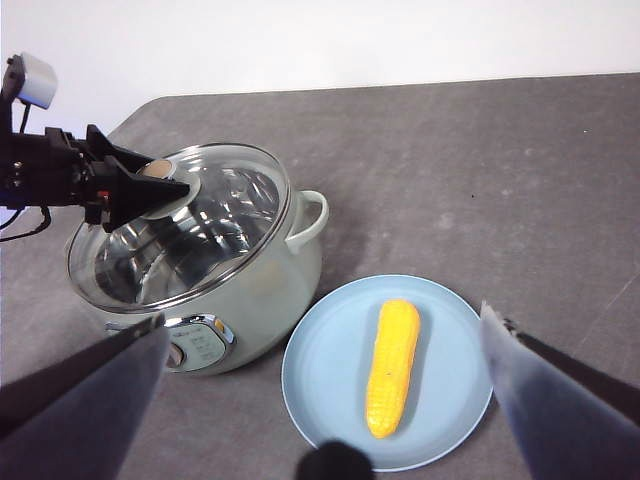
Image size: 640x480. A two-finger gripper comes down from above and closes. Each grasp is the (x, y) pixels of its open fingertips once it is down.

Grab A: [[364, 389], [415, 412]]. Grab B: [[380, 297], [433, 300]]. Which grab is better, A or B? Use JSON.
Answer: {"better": "A", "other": "misses"}

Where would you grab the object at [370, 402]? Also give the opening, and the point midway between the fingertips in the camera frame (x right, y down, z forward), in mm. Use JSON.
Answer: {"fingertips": [[366, 369], [425, 376]], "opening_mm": 56, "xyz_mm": [63, 127, 425]}

